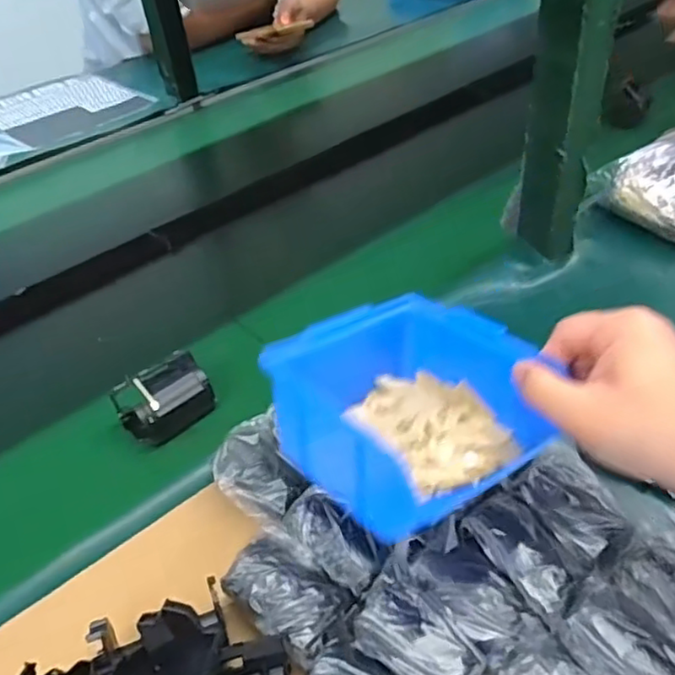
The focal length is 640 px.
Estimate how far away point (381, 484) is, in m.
0.334
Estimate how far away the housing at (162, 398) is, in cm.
51.1
